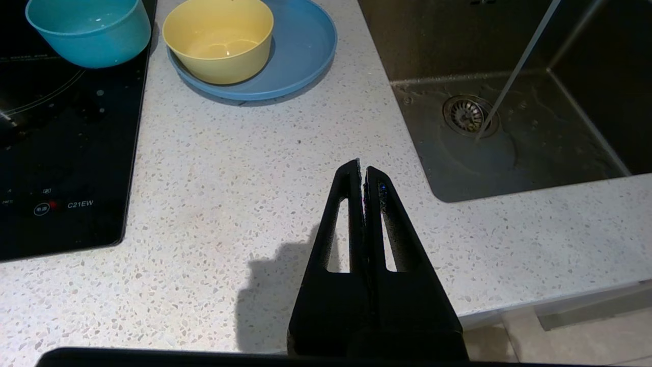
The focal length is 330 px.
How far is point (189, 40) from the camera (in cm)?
38.0
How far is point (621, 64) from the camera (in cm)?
57.5
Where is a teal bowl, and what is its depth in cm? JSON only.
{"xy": [96, 31], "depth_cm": 32.6}
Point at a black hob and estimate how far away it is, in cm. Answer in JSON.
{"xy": [69, 105], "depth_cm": 34.8}
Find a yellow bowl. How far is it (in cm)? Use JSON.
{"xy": [216, 29], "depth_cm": 39.6}
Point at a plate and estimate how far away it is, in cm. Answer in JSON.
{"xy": [304, 33], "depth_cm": 41.2}
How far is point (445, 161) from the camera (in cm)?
62.3
